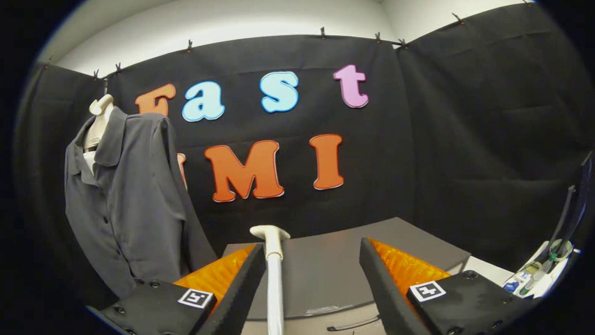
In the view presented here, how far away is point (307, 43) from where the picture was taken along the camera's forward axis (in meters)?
1.058

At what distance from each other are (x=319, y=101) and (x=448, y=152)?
2.634ft

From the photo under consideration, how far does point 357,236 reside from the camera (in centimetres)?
52.1

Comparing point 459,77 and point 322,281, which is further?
point 459,77

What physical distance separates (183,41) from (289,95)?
1039 millimetres

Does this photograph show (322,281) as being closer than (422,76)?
Yes

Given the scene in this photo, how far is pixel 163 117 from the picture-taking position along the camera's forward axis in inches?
13.88

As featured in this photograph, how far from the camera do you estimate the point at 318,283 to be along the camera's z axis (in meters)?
0.338

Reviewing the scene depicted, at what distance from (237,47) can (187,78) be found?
1.171 ft

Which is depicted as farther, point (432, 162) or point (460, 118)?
point (432, 162)

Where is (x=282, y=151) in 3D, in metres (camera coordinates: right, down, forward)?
(-0.078, -0.095, 1.068)

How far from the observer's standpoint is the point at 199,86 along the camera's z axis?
3.148ft

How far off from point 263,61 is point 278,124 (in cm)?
44.8

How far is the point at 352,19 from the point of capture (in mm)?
1337

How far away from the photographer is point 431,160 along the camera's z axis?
1039 mm

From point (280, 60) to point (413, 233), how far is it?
3.783ft

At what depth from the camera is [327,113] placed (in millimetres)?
1100

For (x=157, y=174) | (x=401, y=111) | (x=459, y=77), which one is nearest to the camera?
(x=157, y=174)

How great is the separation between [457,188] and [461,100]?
0.545 m

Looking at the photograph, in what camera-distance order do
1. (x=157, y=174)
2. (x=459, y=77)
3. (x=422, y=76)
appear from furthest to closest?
(x=422, y=76) > (x=459, y=77) > (x=157, y=174)

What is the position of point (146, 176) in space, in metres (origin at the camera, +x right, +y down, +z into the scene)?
(-0.300, 0.023, 0.328)

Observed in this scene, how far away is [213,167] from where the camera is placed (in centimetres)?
100.5

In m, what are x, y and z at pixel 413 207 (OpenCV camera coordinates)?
(0.792, 0.321, 1.227)
